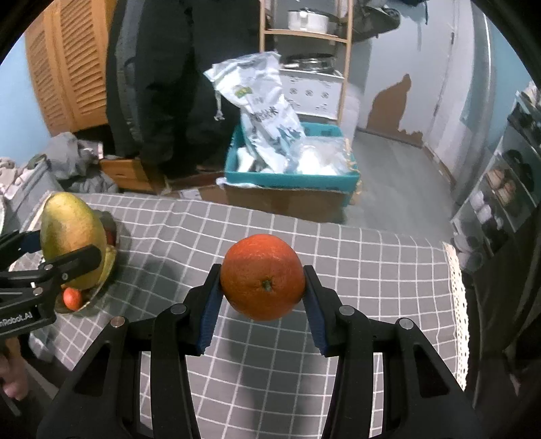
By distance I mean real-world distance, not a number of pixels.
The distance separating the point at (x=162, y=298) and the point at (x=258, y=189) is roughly 0.352 metres.
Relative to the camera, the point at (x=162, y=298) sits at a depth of 0.279 metres.
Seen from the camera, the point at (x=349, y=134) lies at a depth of 1.016 metres.
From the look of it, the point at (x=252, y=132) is 0.531 metres from the camera.
